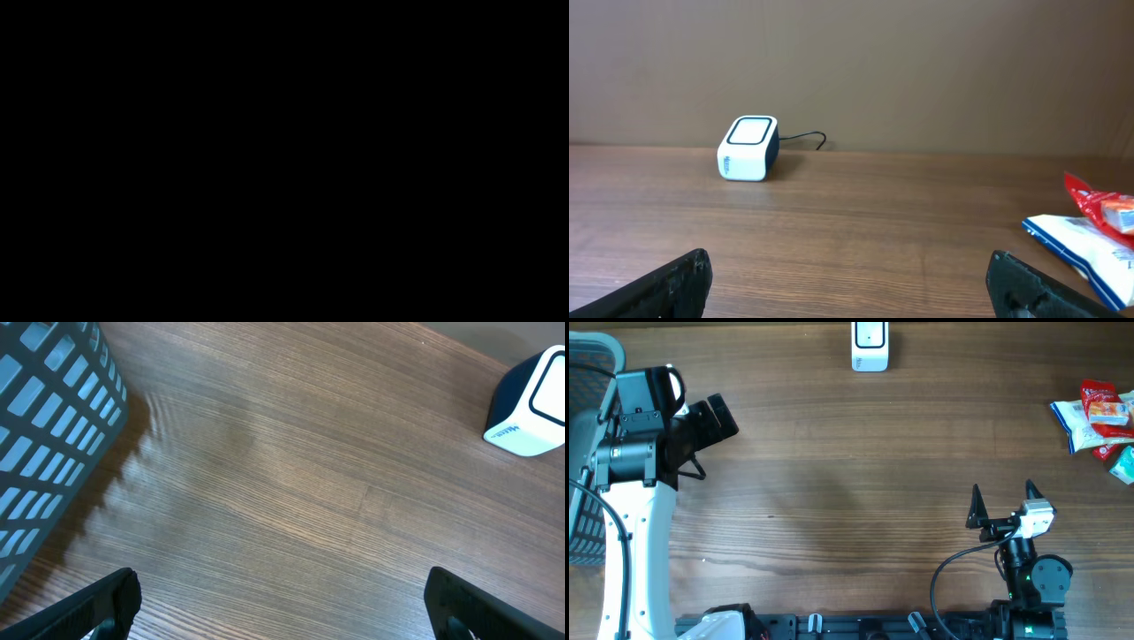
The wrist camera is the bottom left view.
### Would the hand remain short of the white barcode scanner at pixel (530, 405) following a 10 cm forward move along its axis?
yes

### left or right of the gripper, the white barcode scanner at pixel (530, 405)? Reply in plain English.
It's right for the white barcode scanner at pixel (530, 405).

